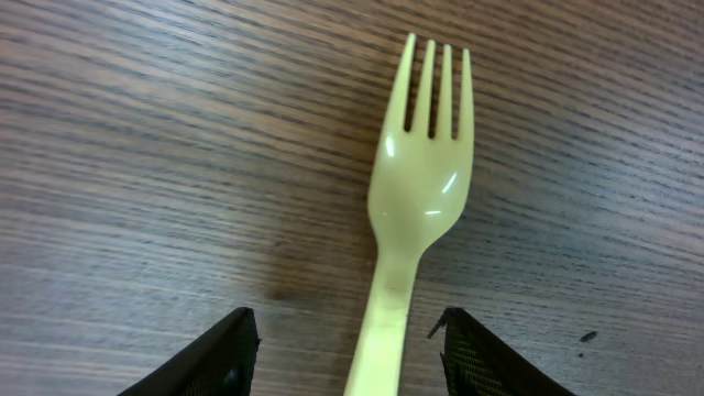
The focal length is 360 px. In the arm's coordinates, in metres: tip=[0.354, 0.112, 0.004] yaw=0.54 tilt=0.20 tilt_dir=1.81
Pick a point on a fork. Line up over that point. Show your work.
Fork: pixel (421, 174)
Where the gripper would land: (346, 292)
Gap right in the image ≈ 0.018 m
Gap up in the image ≈ 0.040 m
Image right, in the arm's axes = (cos(yaw), sin(yaw)) = (cos(0.54), sin(0.54)) = (0.858, 0.514)
Image up, in the arm's axes = (-sin(yaw), cos(yaw)) = (-0.514, 0.858)
Move = gap right * image right + gap up * image up = 0.018 * (0.858, 0.514) + 0.040 * (-0.514, 0.858) = (-0.005, 0.044) m
Goal = tip + move = (0.354, 0.112) + (-0.005, 0.044) = (0.349, 0.156) m
Length of the move = sqrt((-0.005)^2 + 0.044^2) = 0.044 m
Lined up before moving (within 0.02 m)? 0.044 >= 0.02, so no
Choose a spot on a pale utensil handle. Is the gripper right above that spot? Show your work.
Pale utensil handle: pixel (375, 372)
Where the gripper would land: (346, 292)
Gap right in the image ≈ 0.009 m
Gap up in the image ≈ -0.028 m
Image right, in the arm's axes = (cos(yaw), sin(yaw)) = (cos(0.54), sin(0.54)) = (0.858, 0.514)
Image up, in the arm's axes = (-sin(yaw), cos(yaw)) = (-0.514, 0.858)
Move = gap right * image right + gap up * image up = 0.009 * (0.858, 0.514) + (-0.028) * (-0.514, 0.858) = (0.022, -0.019) m
Goal = tip + move = (0.354, 0.112) + (0.022, -0.019) = (0.376, 0.093) m
Length of the move = sqrt(0.022^2 + (-0.019)^2) = 0.029 m
Lined up (within 0.02 m)? 0.029 >= 0.02, so no
